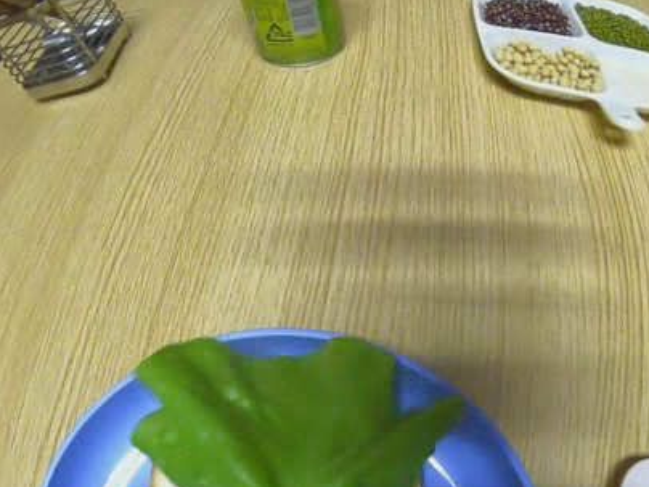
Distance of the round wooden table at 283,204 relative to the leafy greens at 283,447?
It comes to 16.9 cm.
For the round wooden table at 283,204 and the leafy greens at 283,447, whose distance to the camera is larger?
My answer is the round wooden table.
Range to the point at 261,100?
About 34.0 cm.
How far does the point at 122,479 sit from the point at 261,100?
Around 27.2 cm, point to point.
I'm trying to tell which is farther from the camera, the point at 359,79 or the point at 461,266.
That would be the point at 359,79.
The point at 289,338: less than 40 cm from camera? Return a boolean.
True
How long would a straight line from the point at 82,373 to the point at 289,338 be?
Roughly 11.8 cm in a straight line.
